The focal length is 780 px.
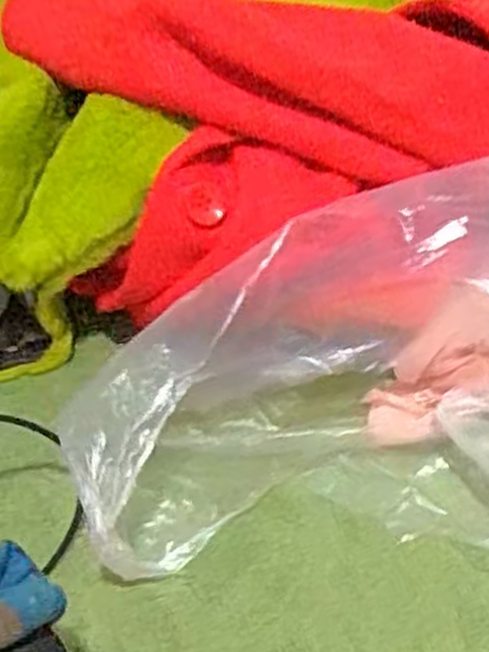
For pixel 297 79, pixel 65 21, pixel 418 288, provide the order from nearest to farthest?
pixel 418 288, pixel 297 79, pixel 65 21

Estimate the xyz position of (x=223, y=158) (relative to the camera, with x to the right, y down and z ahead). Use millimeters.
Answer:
(-12, -117, 608)

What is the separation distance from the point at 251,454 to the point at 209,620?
136 mm

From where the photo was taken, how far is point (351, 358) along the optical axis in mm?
561

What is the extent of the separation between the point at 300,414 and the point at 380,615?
19.8 centimetres

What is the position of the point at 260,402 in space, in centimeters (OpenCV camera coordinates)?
(1.4, 6.3, 63.7)

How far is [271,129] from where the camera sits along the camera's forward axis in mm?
602

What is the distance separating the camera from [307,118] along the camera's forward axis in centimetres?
59.4

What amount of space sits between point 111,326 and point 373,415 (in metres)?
0.250

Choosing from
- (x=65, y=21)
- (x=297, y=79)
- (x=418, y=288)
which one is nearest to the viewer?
(x=418, y=288)

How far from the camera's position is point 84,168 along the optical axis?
0.642m

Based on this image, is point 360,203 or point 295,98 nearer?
point 360,203

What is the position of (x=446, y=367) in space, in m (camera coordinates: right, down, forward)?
(0.159, 0.032, 0.606)

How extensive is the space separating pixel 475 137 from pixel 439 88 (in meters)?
0.041

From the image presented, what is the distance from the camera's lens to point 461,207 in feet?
1.693

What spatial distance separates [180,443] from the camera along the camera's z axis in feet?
1.954

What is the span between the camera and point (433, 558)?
0.517m

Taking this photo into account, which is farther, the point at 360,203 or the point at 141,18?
the point at 141,18

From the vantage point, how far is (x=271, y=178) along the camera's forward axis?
1.960 ft

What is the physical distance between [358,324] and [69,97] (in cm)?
33.9

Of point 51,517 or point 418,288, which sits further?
point 51,517

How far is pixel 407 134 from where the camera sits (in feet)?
1.907

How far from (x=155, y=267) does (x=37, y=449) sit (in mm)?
170
